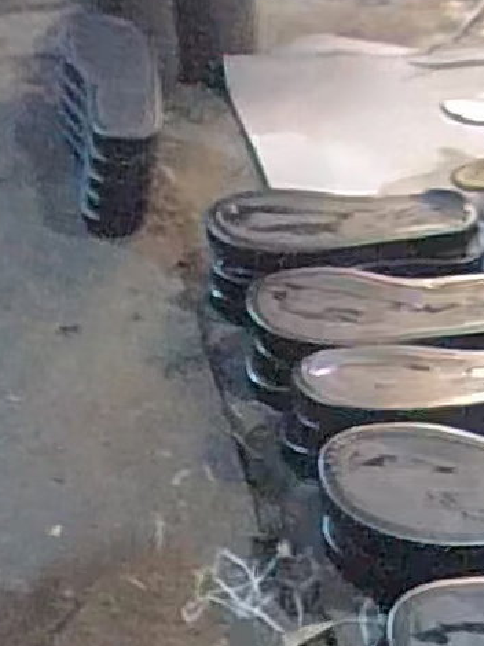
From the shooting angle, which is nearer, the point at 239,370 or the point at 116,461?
the point at 116,461

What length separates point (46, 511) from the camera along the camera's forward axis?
65.0 centimetres

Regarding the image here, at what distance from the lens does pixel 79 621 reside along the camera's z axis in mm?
580

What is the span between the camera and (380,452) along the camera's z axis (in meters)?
0.557

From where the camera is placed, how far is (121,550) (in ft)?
2.031

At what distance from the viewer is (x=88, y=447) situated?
691 mm

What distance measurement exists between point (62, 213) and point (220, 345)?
0.244 m

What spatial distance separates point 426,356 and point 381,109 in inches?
18.26

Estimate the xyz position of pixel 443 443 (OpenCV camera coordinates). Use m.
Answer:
(0.136, 0.082, 0.566)

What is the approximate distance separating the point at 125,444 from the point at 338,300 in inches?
8.32

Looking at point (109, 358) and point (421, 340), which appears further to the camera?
point (109, 358)

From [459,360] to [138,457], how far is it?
0.261 m

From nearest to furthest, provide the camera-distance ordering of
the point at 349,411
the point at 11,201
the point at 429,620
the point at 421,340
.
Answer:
the point at 429,620 → the point at 349,411 → the point at 421,340 → the point at 11,201

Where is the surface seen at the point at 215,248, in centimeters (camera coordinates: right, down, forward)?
(-2.3, -6.6, 79.7)

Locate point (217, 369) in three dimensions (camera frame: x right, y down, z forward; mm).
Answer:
(-20, 42, 752)

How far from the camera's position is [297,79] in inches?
43.53

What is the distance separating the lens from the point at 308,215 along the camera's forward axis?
0.791 meters

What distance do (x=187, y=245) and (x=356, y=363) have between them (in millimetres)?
284

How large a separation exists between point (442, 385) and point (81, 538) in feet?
0.946

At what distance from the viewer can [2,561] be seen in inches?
24.24

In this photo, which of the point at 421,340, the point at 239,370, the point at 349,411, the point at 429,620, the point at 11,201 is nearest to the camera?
the point at 429,620

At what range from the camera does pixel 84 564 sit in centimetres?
61.4
